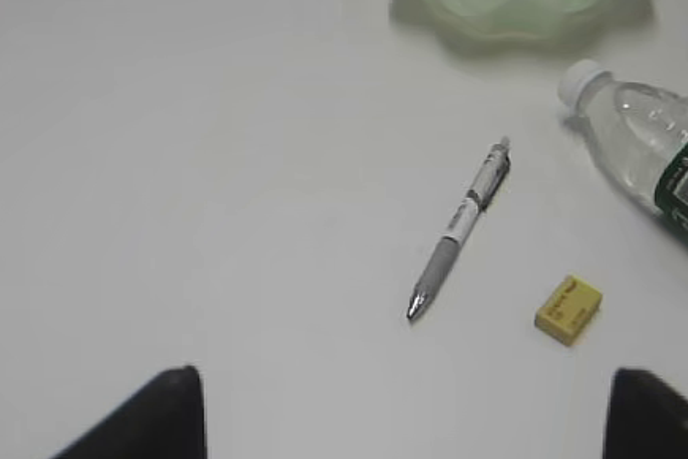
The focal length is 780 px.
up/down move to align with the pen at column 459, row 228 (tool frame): 9.3 centimetres down.
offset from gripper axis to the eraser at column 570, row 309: 9.2 centimetres to the right and 11.7 centimetres down.
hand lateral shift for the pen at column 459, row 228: 3.8 centimetres to the right.
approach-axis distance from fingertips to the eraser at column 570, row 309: 25.6 centimetres.
